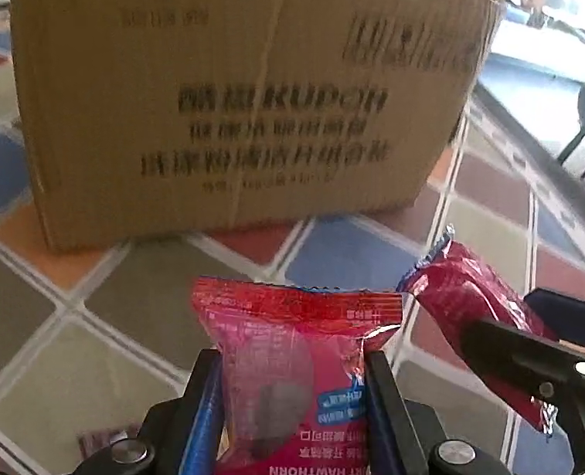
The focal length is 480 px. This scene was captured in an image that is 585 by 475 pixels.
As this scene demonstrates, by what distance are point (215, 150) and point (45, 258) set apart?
0.109 meters

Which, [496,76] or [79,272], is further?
[496,76]

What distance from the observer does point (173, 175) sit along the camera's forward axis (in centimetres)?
21.8

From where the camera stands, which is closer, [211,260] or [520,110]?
[211,260]

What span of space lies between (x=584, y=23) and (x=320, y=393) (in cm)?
369.2

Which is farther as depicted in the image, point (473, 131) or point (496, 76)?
point (496, 76)

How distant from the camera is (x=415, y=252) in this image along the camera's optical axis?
291mm

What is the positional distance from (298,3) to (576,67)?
3.235m

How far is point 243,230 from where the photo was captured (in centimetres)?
27.2

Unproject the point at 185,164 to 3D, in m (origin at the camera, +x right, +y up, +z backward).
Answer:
(-0.050, 0.034, -0.216)

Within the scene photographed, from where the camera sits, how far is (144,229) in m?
0.239

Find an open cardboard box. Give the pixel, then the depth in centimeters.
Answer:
(236, 82), 19.1 centimeters

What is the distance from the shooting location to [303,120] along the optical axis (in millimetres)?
220

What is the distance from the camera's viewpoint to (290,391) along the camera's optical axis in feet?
0.342

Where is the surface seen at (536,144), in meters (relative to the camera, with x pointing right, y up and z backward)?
(0.250, 0.095, -0.435)

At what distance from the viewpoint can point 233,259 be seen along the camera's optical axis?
0.838 feet

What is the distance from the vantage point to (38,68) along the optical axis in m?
0.151

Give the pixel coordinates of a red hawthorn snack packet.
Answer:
[290, 391]

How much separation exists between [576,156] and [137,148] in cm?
243.2
